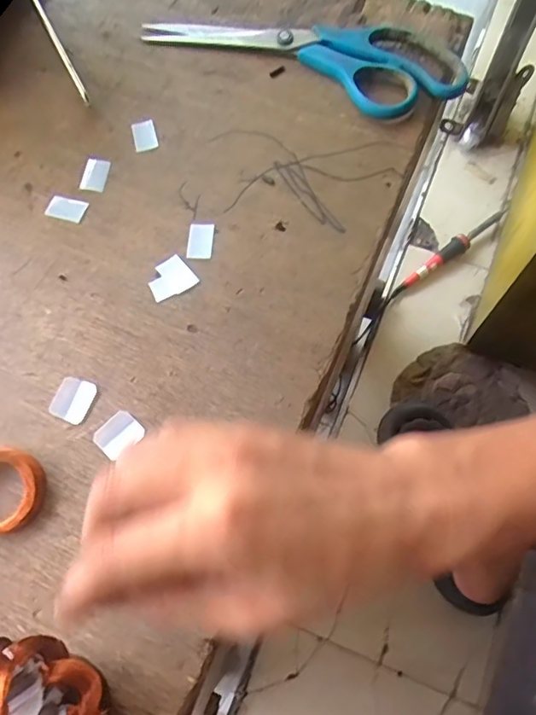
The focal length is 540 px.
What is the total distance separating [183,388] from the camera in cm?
30.7

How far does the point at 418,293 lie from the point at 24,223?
0.645 metres

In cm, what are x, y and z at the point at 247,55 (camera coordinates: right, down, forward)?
(-1.5, -22.2, 39.6)

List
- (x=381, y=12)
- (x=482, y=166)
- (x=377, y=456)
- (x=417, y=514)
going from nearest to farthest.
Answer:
(x=417, y=514) < (x=377, y=456) < (x=381, y=12) < (x=482, y=166)

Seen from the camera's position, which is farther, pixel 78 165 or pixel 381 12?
pixel 381 12

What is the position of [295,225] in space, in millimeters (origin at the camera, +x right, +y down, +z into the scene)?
(18, -84, 344)

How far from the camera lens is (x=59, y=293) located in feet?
1.089

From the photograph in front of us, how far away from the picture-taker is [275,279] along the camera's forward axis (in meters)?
0.329

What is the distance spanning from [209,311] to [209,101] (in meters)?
0.165

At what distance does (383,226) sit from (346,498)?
0.200m

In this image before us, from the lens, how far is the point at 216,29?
40.0 cm

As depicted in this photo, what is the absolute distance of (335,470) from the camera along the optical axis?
0.212 meters

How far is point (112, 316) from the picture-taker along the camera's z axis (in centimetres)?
32.5

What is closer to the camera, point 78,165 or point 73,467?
point 73,467

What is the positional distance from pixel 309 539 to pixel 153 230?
230 millimetres

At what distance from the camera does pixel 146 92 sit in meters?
0.388

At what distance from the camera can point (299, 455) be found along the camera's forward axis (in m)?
0.210

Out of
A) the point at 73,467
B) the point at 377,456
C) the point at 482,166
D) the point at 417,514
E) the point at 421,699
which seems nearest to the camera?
the point at 417,514

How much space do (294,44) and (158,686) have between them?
0.414 meters

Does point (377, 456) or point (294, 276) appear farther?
point (294, 276)

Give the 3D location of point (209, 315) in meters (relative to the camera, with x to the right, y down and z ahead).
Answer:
(-0.035, -0.025, 0.323)

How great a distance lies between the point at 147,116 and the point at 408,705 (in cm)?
71.5

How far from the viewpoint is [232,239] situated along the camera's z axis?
340 millimetres
